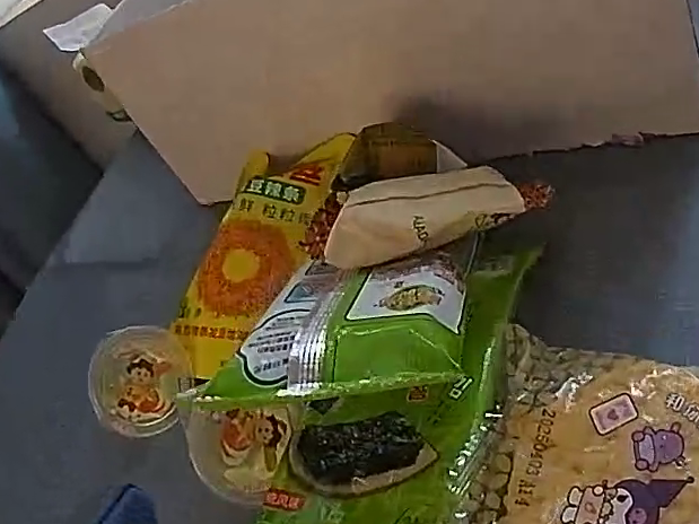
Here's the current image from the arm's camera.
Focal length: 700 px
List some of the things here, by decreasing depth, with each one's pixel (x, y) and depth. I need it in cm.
- yellow snack bag: [276, 220]; 31.2 cm
- beige snack packet: [378, 223]; 22.6 cm
- green plastic package: [330, 332]; 19.3 cm

